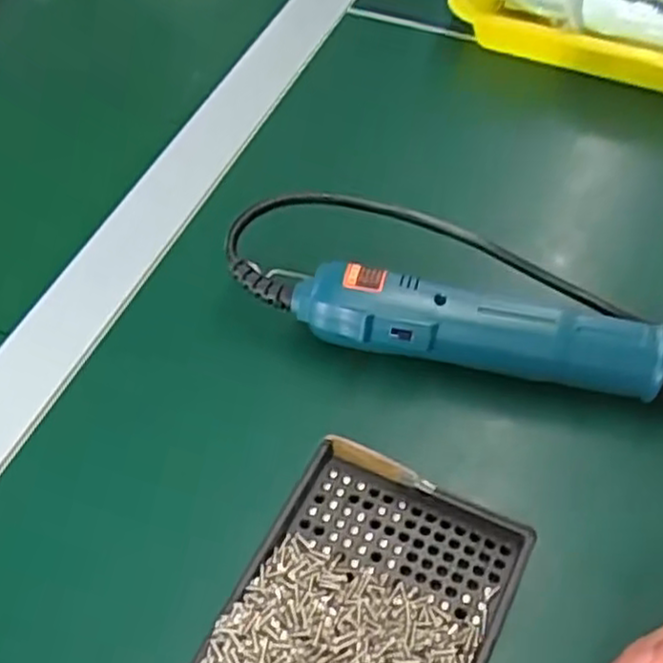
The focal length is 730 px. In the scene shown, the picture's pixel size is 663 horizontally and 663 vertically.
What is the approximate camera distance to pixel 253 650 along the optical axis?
9.08 inches

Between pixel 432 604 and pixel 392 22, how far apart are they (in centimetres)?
38.5

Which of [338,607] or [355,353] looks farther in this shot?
[355,353]

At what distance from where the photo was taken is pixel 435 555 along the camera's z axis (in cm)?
26.7

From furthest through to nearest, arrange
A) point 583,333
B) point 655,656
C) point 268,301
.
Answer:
point 268,301
point 583,333
point 655,656

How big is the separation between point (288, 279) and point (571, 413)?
141mm

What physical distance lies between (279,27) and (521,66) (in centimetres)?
15.4

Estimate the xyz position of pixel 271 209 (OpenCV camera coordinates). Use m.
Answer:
(-0.027, -0.053, 0.346)

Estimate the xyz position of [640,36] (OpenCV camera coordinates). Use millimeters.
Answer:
(167, -156, 427)

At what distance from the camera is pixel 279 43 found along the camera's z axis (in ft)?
1.469

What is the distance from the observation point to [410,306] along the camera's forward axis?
321 mm

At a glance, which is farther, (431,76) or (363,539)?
(431,76)

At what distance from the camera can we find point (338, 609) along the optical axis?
245 millimetres

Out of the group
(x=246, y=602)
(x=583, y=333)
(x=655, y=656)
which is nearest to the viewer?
(x=655, y=656)

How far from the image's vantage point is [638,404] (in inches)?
12.43

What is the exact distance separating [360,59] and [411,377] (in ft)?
0.774

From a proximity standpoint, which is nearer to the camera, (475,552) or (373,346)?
(475,552)

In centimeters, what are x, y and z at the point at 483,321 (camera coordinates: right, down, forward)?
(6.5, -0.2, 31.8)

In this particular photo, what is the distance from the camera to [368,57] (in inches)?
19.31

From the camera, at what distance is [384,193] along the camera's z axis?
1.796 ft

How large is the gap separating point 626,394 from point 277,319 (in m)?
0.158

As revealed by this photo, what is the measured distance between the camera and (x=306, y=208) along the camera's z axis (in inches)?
13.82

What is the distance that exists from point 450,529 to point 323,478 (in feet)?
0.177
